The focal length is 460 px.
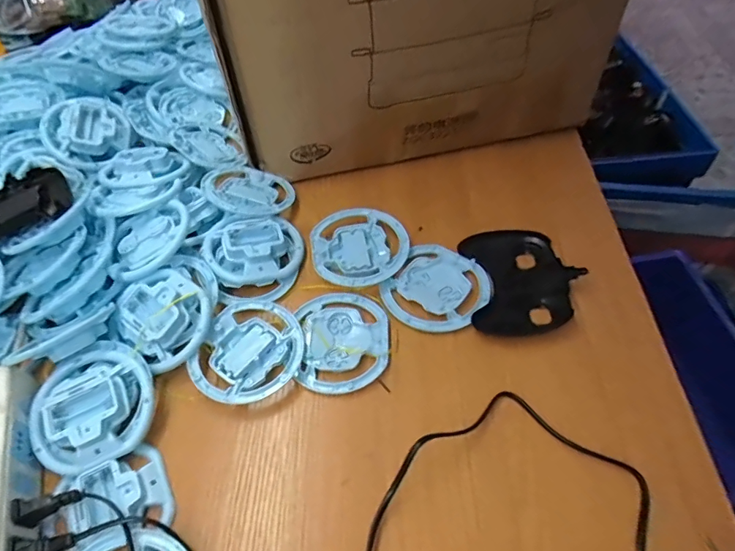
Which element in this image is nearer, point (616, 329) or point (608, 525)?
point (608, 525)

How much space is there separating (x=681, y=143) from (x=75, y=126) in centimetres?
126.2

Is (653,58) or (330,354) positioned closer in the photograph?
(330,354)

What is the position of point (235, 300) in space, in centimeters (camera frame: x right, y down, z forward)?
(-13.4, 2.6, 45.0)

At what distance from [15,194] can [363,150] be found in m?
0.39

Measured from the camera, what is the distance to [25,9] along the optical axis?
2.586ft

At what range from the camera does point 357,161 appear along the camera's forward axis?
56.2cm

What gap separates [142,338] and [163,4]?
0.66 m

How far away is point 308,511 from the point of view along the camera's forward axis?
0.34 meters

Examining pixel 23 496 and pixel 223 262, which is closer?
pixel 23 496

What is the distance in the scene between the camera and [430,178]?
582mm

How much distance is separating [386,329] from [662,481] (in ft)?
0.80

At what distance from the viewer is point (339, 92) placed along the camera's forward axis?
18.69 inches

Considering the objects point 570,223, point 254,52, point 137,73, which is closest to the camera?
point 254,52

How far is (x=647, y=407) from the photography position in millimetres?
393

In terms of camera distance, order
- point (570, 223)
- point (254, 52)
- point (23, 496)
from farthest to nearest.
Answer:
point (570, 223) > point (254, 52) > point (23, 496)

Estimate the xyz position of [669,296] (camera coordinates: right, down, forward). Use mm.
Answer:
(613, 47, 987)

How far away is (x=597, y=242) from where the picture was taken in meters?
0.50

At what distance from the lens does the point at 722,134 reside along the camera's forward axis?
6.392ft

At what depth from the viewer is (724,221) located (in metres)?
1.07

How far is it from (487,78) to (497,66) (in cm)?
1.4

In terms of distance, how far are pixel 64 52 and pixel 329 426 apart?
2.350 feet

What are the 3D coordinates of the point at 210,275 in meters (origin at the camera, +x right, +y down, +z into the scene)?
(-0.161, 0.001, 0.452)
